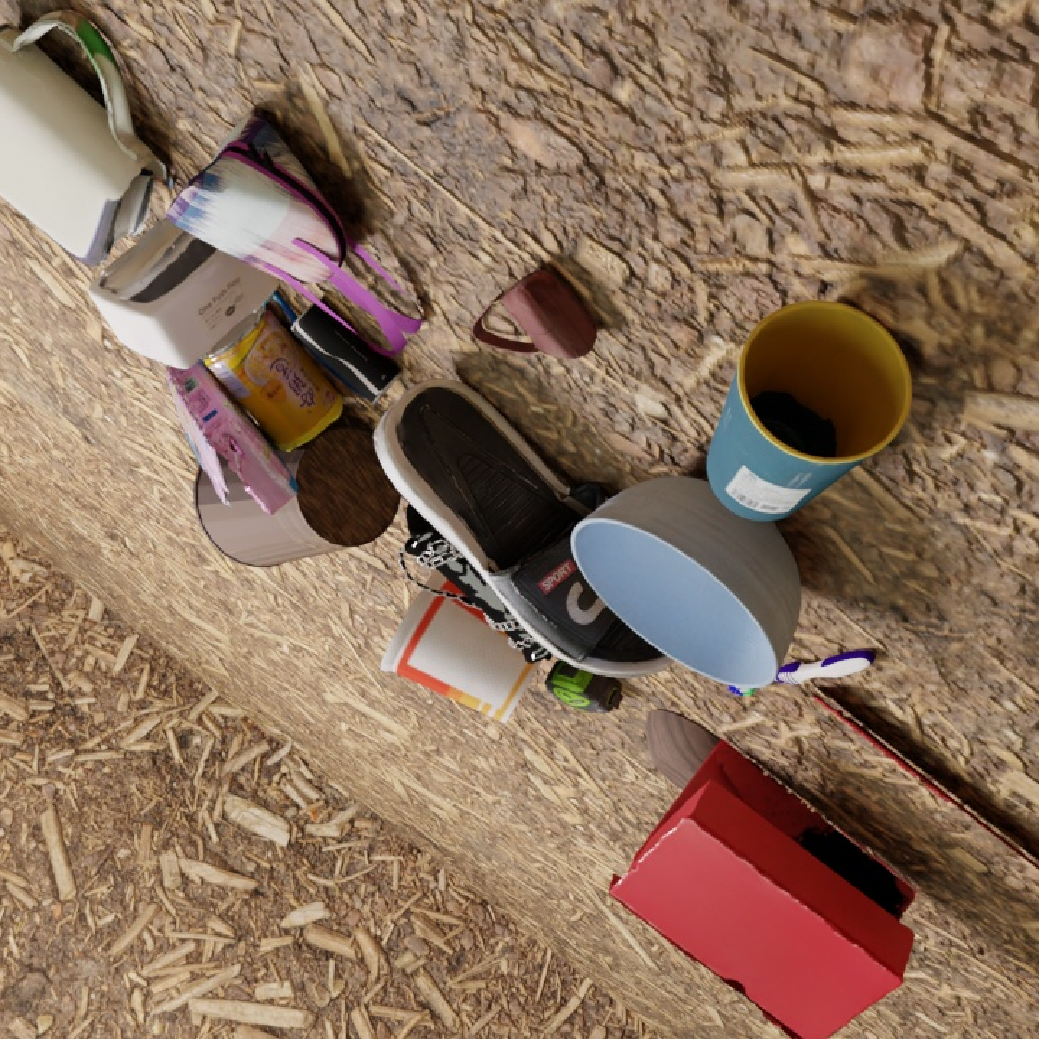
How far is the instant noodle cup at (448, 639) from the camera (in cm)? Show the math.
Endpoints: (403, 616), (528, 682)
Real size ~ 12.8 cm
Apparent size = sqrt((528 - 403)**2 + (682 - 616)**2) = 141 px
Focal length ~ 1320 px
Distance = focal length * real size / apparent size = 1320 * 12.8 / 141 = 119.8 cm
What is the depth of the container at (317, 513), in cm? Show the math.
Endpoints: (204, 533), (383, 471)
Real size ~ 16.6 cm
Apparent size = sqrt((383 - 204)**2 + (533 - 471)**2) = 189 px
Distance = focal length * real size / apparent size = 1320 * 16.6 / 189 = 115.9 cm
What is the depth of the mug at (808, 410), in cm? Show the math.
Endpoints: (792, 304), (791, 515)
Real size ~ 10.2 cm
Apparent size = sqrt((792 - 791)**2 + (515 - 304)**2) = 211 px
Distance = focal length * real size / apparent size = 1320 * 10.2 / 211 = 63.8 cm
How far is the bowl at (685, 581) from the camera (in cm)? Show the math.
Endpoints: (578, 522), (787, 656)
Real size ~ 15.1 cm
Apparent size = sqrt((787 - 578)**2 + (656 - 522)**2) = 248 px
Distance = focal length * real size / apparent size = 1320 * 15.1 / 248 = 80.4 cm
